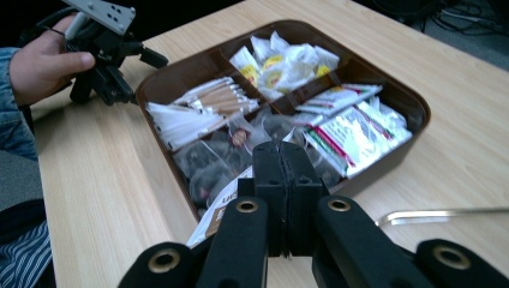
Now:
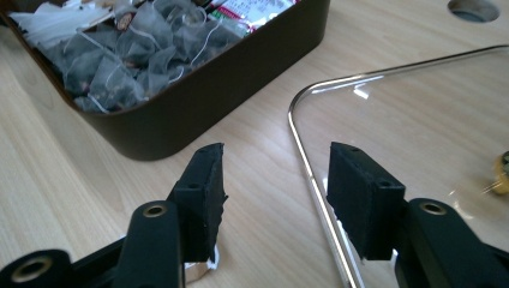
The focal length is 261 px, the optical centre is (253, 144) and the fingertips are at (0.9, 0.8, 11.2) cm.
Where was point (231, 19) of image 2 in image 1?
[328, 145]
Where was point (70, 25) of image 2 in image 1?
[192, 129]
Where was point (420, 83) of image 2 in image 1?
[505, 231]
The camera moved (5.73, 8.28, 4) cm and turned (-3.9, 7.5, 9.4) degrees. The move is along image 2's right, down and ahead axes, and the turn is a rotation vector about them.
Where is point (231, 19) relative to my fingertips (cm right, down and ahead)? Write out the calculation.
In image 1: (328, 145)
Lens distortion: small
Without the rotation = (328, 145) rotated by (3.9, -7.5, -9.4) degrees = (290, 118)
Disparity in y = 118 - 19 = 99 px
Pixels from centre = 118 - 144 = -26 px
Depth = (focal length * move down - pixels from centre * move ahead) / disparity = (261 * 8.28 - (-26) * 4) / 99 = (2161.08 - (-104)) / 99 = 2265.08 / 99 = 22.9 cm
Right of the camera = (x - centre x) * depth / focal length = (231 - 253) * 22.9 / 261 = -1.9 cm
Down from the camera = (y - centre y) * depth / focal length = (19 - 144) * 22.9 / 261 = -11.0 cm
From the fingertips = (right, down, depth) - fingertips = (-1.9, -11.0, 22.9) - (0.9, 0.8, 11.2) = (-2.8, -11.8, 11.7) cm
Between the fingers? no
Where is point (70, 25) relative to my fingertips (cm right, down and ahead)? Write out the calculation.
In image 1: (192, 129)
Lens distortion: small
Without the rotation = (192, 129) rotated by (3.9, -7.5, -9.4) degrees = (151, 124)
Disparity in y = 124 - 25 = 99 px
Pixels from centre = 124 - 144 = -20 px
Depth = (focal length * move down - pixels from centre * move ahead) / disparity = (261 * 8.28 - (-20) * 4) / 99 = (2161.08 - (-80)) / 99 = 2241.08 / 99 = 22.6 cm
Right of the camera ~ -16.0 cm
Down from the camera ~ -10.4 cm
From the fingertips = (right, down, depth) - fingertips = (-16.0, -10.4, 22.6) - (0.9, 0.8, 11.2) = (-16.9, -11.2, 11.4) cm
Between the fingers? no
